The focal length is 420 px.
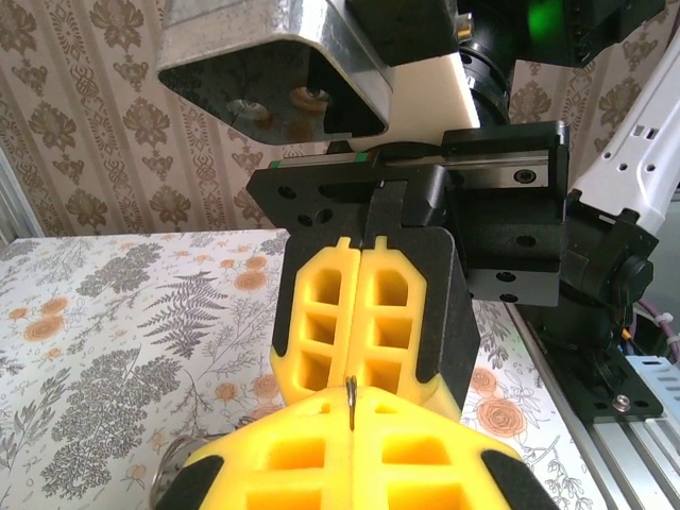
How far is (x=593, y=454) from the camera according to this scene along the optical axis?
32.6 cm

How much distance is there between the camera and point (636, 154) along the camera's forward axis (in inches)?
12.71

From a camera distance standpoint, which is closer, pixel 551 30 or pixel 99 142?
pixel 551 30

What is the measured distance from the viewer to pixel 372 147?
0.474 ft

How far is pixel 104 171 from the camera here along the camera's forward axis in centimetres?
65.4

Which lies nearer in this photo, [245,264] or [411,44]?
[411,44]

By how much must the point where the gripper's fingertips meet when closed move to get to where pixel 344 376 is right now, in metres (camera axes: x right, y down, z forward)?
(-0.001, -0.002, 0.016)

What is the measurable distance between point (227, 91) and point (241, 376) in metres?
0.358

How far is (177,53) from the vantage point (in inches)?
3.13

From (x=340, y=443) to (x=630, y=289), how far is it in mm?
351

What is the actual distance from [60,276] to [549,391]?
61.2 centimetres

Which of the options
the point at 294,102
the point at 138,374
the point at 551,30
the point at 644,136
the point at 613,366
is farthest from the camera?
the point at 138,374

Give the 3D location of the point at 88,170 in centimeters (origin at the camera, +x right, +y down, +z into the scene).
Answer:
(-40.6, -13.6, 65.3)

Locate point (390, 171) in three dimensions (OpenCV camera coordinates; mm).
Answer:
(14, -25, 125)

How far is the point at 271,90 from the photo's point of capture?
0.090 metres

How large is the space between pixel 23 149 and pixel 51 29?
7.66 inches

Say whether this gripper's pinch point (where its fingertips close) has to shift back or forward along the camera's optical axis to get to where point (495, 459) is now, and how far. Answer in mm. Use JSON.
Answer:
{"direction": "back", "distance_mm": 32}

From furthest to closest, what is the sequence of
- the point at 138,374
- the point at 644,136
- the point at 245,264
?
the point at 245,264 > the point at 138,374 > the point at 644,136

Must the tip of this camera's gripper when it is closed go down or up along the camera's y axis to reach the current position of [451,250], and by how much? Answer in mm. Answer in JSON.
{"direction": "up", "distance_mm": 36}

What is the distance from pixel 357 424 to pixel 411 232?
5.6 cm

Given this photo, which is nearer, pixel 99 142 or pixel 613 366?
pixel 613 366

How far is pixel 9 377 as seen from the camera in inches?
16.22

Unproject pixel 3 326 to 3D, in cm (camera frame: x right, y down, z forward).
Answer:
(-39.7, 8.3, 47.8)

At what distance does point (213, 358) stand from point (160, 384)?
0.053 meters

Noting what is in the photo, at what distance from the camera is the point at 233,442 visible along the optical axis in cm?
6.8

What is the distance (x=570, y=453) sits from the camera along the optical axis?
1.066 feet

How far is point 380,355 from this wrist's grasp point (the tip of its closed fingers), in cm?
1.7
